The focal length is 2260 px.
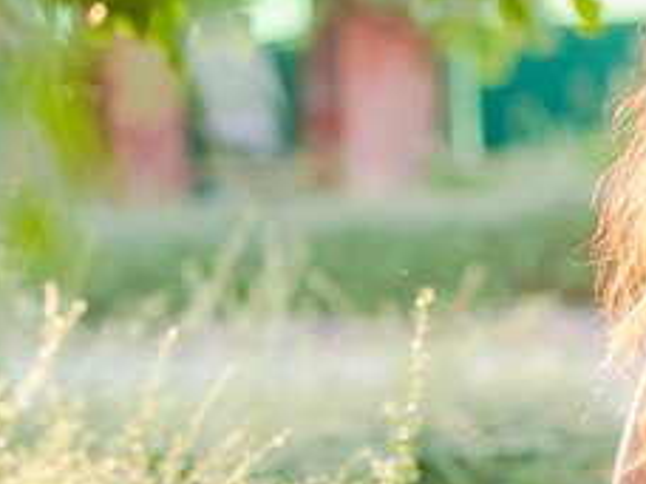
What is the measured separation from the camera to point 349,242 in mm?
15811

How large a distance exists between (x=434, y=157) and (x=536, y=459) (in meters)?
13.0

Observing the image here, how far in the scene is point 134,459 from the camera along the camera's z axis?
21.5ft

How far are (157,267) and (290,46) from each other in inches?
195

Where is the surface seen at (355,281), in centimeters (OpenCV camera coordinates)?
(23, 27, 1563)

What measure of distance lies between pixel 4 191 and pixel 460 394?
6.60 m

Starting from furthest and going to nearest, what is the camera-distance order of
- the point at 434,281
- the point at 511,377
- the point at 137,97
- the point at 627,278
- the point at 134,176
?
the point at 134,176 > the point at 434,281 > the point at 511,377 > the point at 627,278 > the point at 137,97

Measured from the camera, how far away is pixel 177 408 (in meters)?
7.40

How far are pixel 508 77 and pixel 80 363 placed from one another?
12.7 metres

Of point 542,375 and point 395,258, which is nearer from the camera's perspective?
point 542,375

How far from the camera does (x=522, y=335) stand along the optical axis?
874cm

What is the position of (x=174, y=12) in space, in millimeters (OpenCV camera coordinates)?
(-157, -242, 2376)

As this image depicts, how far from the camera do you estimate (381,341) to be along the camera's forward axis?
1068 cm

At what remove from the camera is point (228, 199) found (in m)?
18.0

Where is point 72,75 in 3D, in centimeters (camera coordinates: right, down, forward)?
(-17, -12, 157)

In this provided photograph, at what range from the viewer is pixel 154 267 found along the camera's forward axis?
1573cm

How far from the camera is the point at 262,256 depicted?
15.4 meters

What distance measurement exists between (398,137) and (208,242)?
15.1 feet

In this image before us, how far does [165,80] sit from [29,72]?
20 cm

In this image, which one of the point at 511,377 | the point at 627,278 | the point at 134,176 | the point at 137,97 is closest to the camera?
the point at 137,97

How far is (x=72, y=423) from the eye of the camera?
18.5 ft

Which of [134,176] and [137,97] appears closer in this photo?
[137,97]

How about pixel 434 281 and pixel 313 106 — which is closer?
pixel 434 281
